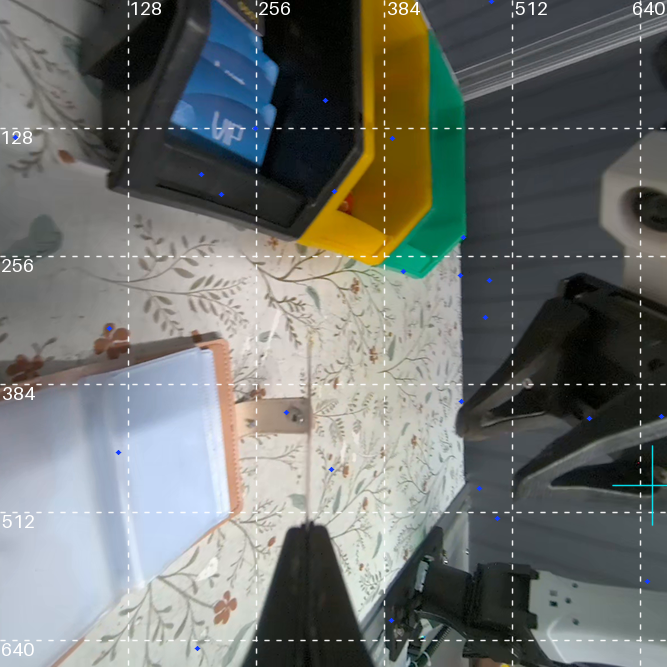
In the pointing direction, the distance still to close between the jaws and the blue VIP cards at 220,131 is 16.7 cm.
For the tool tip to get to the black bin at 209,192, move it 4.4 cm to the left, 6.4 cm up and 12.4 cm forward.
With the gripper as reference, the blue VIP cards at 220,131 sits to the left.
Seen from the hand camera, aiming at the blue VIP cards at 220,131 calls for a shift up.
